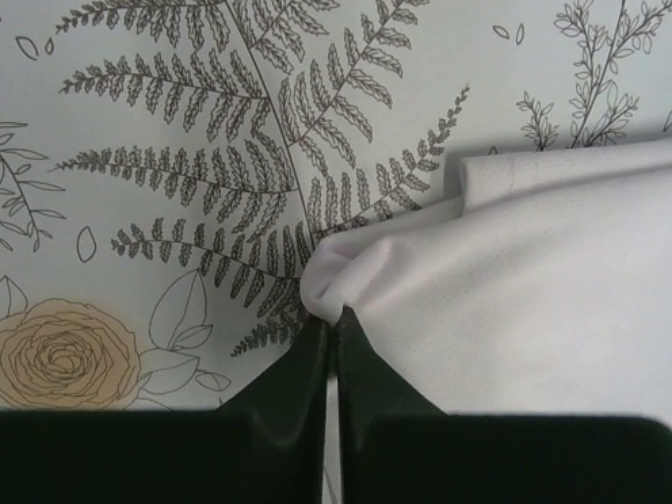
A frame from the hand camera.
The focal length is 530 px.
What distance separates the spot at pixel (157, 363) from the spot at pixel (389, 386)? Answer in metres. Number only.
=> 0.084
What distance separates the spot at pixel (148, 431) from the spot at pixel (323, 54)? Answer in metres. Number only.
=> 0.111
What distance separates the spot at pixel (478, 187) from the spot at pixel (583, 267)? Answer in metres. Number only.
=> 0.041
